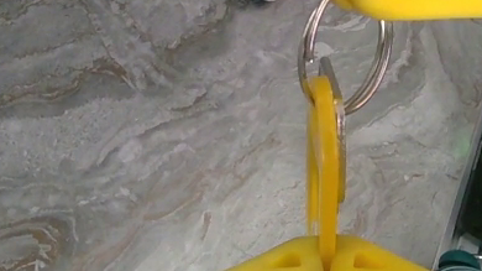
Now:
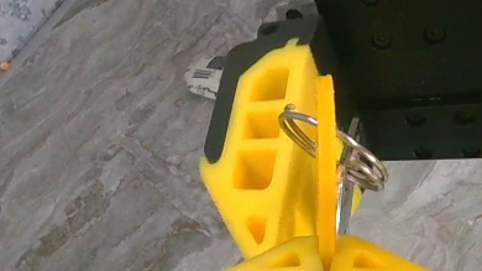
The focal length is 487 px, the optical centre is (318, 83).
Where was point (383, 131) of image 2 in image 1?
moved
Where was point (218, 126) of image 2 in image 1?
moved
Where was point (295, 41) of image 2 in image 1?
moved
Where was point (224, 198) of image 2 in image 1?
moved
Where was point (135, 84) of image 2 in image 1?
out of view
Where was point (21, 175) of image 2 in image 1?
out of view
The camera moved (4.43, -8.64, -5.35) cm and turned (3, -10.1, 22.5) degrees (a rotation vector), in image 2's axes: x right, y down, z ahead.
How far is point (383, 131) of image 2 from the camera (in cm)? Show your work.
Same point in image 1: it moved, so can't triangulate
Depth ≈ 16.4 cm
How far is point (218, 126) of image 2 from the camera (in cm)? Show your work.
Same point in image 1: it moved, so can't triangulate
Depth ≈ 12.3 cm
